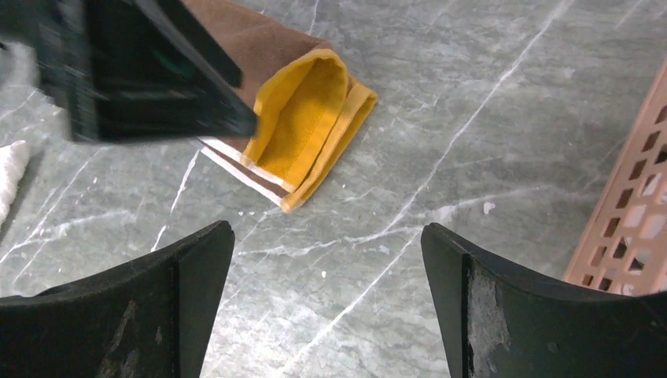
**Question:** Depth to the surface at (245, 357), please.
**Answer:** 28.9 cm.

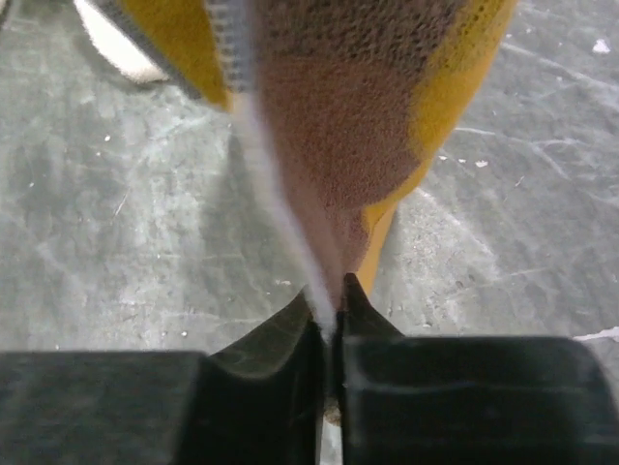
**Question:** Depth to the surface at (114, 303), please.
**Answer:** 20.3 cm.

